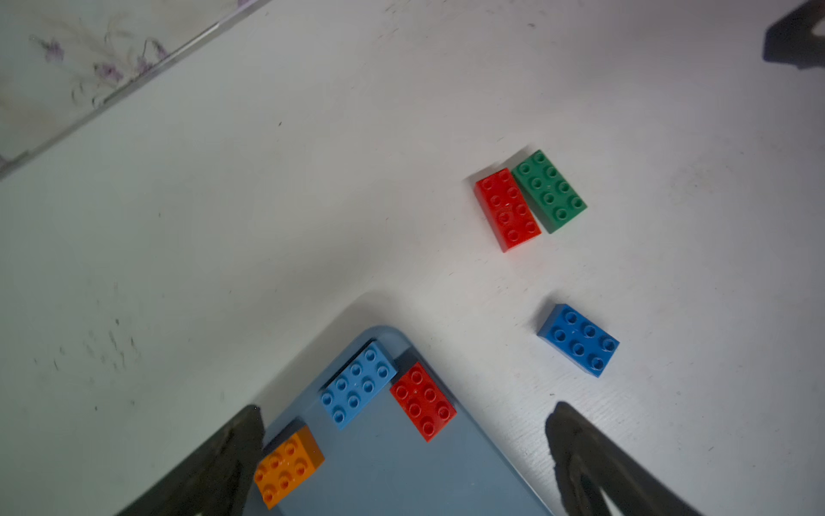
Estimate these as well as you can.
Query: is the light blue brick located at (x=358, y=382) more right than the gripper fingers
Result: no
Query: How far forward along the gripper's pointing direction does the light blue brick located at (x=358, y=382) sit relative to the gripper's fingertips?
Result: approximately 0.11 meters
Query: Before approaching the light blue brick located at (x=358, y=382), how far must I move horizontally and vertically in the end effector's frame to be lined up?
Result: left by 0.04 meters / down by 0.11 meters
